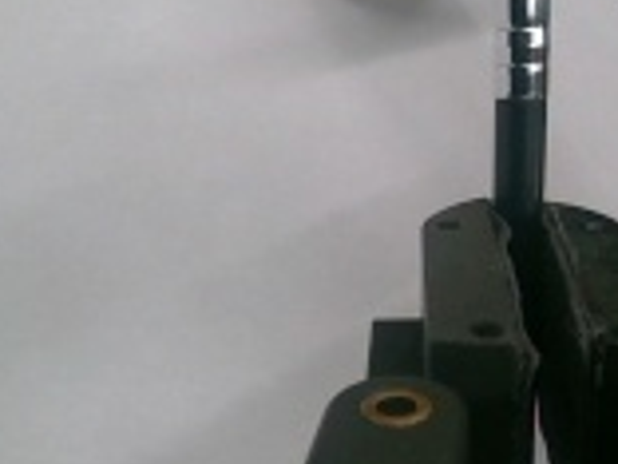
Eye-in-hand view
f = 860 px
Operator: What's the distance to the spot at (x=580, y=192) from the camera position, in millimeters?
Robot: About 330 mm
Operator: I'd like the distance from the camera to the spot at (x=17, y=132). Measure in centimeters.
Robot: About 21.4 cm
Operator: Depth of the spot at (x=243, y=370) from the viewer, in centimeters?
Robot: About 20.9 cm
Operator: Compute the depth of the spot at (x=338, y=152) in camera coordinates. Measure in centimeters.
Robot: About 27.0 cm
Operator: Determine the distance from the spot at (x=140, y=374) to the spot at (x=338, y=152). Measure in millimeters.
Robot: About 104 mm
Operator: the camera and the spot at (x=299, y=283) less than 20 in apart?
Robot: Yes
